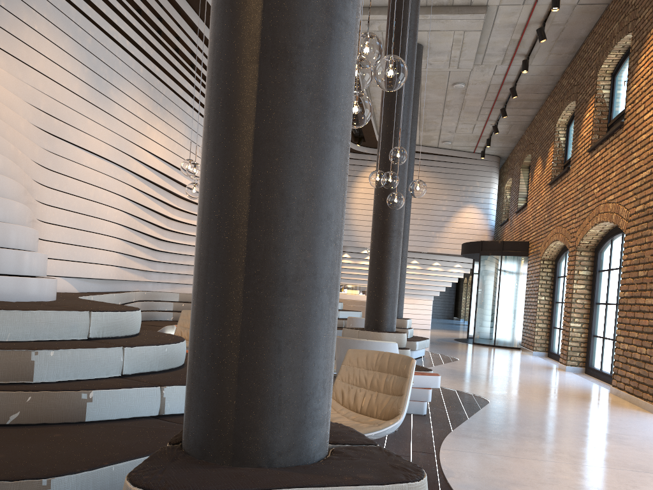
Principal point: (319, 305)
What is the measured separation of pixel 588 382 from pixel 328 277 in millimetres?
8630

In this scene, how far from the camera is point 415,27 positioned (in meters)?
6.53

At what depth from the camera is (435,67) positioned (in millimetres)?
11883

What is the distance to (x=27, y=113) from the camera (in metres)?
5.30

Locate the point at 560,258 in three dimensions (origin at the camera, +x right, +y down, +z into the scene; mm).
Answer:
(5329, -1045, 12471)

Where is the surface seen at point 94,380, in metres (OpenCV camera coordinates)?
(-1.22, 0.40, 3.04)

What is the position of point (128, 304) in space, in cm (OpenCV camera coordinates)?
(-291, -2, 854)

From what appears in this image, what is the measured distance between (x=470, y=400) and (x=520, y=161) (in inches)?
481

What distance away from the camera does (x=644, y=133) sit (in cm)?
735

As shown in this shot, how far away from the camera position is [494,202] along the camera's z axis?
62.8ft

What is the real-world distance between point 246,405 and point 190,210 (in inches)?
356

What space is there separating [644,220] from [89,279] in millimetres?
6927

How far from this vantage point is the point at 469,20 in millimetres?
9790

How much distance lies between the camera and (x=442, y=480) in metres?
3.51

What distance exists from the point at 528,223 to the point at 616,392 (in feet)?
26.1

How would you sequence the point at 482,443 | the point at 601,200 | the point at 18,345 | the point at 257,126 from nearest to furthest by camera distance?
1. the point at 257,126
2. the point at 18,345
3. the point at 482,443
4. the point at 601,200

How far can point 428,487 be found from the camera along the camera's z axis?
3.38 meters

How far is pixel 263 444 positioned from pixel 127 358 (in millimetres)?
2162

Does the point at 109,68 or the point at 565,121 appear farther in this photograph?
the point at 565,121

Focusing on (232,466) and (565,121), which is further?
(565,121)

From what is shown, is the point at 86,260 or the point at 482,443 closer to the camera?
the point at 482,443

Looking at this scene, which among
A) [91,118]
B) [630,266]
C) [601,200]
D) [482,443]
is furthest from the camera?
[601,200]

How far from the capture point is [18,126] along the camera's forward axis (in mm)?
5094
